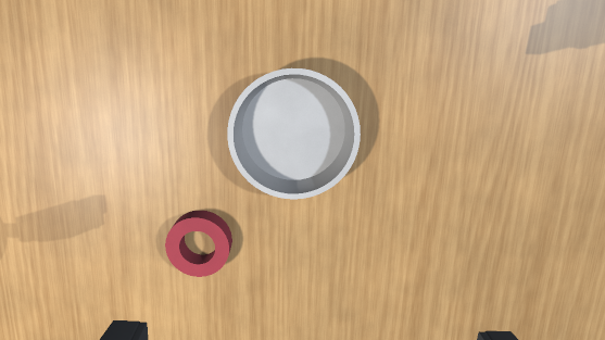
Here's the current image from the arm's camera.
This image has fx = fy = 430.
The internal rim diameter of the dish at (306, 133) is 9.5 centimeters.
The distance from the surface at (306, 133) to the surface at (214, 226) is 11.3 centimeters.
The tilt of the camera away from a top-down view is 15°.
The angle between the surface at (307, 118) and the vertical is 90°.
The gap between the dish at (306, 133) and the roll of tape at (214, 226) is 5.3 centimeters.
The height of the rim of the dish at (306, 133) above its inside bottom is 2.5 centimeters.
